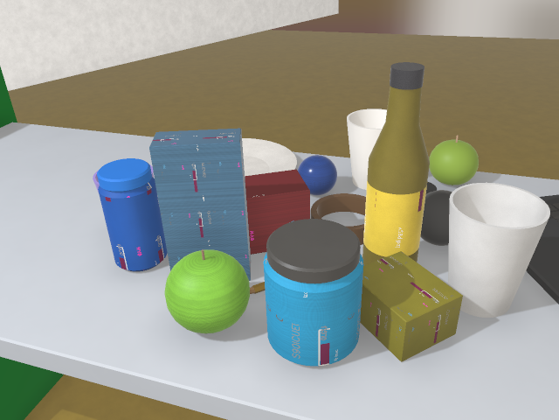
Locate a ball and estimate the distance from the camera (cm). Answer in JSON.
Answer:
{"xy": [318, 174], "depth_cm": 70.1}

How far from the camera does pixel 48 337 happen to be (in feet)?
1.65

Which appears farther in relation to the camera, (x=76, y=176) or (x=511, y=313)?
(x=76, y=176)

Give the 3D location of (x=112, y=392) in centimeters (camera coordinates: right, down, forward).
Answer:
(-41.5, 45.2, 126.1)

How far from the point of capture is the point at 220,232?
536 millimetres

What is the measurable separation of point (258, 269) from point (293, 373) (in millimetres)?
160

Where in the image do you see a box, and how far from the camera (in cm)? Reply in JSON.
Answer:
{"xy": [202, 192], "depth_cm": 51.2}

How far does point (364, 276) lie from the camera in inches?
19.34

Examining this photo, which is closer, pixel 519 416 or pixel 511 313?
pixel 519 416

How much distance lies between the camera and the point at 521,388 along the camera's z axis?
431mm

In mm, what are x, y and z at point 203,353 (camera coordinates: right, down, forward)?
(-72, 134, 479)

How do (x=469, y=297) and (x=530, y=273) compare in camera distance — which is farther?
(x=530, y=273)

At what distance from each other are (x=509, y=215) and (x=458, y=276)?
0.273 ft

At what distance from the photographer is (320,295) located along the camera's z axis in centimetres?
41.2

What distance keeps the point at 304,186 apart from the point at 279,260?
0.19 metres

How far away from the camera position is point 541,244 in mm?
593

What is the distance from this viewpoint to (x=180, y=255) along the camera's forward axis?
1.803 ft

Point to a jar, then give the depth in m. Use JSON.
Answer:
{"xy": [132, 213], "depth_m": 0.548}

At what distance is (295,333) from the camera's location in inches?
17.24

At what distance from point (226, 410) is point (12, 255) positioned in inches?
14.25
